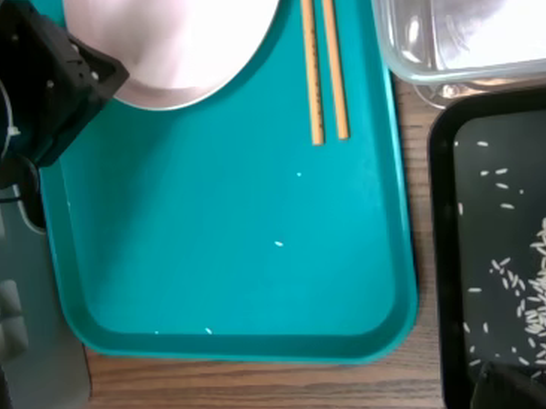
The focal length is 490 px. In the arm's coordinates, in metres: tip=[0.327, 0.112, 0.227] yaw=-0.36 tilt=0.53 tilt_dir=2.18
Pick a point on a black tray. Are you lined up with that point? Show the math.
Black tray: pixel (536, 142)
Going straight down, the gripper lands at: (399, 222)
Gap right in the image ≈ 0.069 m
Gap up in the image ≈ 0.047 m
Image right, in the arm's axes = (cos(yaw), sin(yaw)) = (cos(-0.36), sin(-0.36)) = (0.936, -0.352)
Image up, in the arm's axes = (-sin(yaw), cos(yaw)) = (0.352, 0.936)
Move = gap right · image right + gap up · image up = 0.069 · (0.936, -0.352) + 0.047 · (0.352, 0.936) = (0.081, 0.020) m
Target = tip + move = (0.327, 0.112) + (0.081, 0.020) = (0.408, 0.132) m
Distance to move = √(0.081² + 0.020²) = 0.083 m
Lined up (within 0.02 m)? 0.083 ≥ 0.02, so no
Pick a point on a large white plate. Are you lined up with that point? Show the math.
Large white plate: pixel (172, 3)
Going straight down, the gripper lands at: (399, 222)
Gap right in the image ≈ -0.168 m
Gap up in the image ≈ 0.147 m
Image right, in the arm's axes = (cos(yaw), sin(yaw)) = (cos(-0.36), sin(-0.36)) = (0.936, -0.352)
Image up, in the arm's axes = (-sin(yaw), cos(yaw)) = (0.352, 0.936)
Move = gap right · image right + gap up · image up = -0.168 · (0.936, -0.352) + 0.147 · (0.352, 0.936) = (-0.106, 0.197) m
Target = tip + move = (0.327, 0.112) + (-0.106, 0.197) = (0.221, 0.309) m
Distance to move = √((-0.106)² + 0.197²) = 0.224 m
Lined up (within 0.02 m)? 0.224 ≥ 0.02, so no
